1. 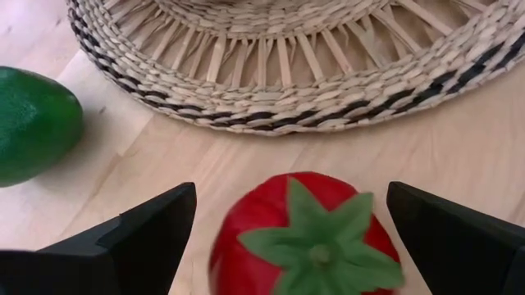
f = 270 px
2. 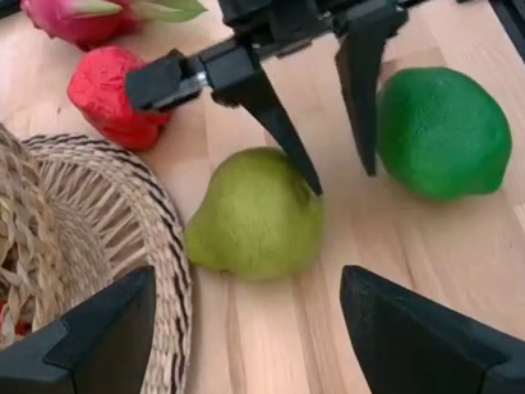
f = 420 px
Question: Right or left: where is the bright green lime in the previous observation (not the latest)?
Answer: left

